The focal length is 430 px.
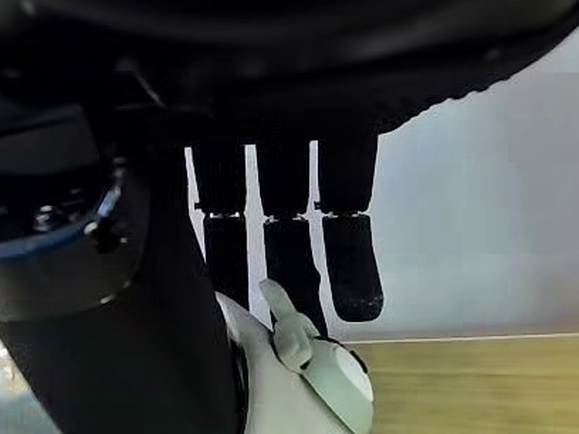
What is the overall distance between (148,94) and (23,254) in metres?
0.026

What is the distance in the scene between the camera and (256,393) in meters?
0.080

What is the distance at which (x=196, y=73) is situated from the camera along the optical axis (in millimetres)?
53

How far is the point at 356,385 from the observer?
99 millimetres

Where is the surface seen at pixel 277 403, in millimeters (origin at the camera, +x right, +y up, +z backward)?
(-3, -36, -82)

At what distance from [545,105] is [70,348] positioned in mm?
200

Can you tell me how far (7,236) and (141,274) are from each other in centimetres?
1.7

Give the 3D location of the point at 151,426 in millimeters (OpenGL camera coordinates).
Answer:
(-22, -34, -65)

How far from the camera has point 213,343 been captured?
0.069 meters

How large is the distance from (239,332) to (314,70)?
53 mm

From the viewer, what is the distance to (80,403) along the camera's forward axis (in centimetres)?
6.0

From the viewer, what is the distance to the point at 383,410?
0.559ft

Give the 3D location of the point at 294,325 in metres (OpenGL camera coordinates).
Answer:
(0.001, -0.026, -0.104)

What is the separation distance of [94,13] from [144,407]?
0.179 feet

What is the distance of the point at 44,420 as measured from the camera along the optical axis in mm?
79

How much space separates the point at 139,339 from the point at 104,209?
0.020 m

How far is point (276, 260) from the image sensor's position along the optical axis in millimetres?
150

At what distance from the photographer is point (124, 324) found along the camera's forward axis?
57 millimetres
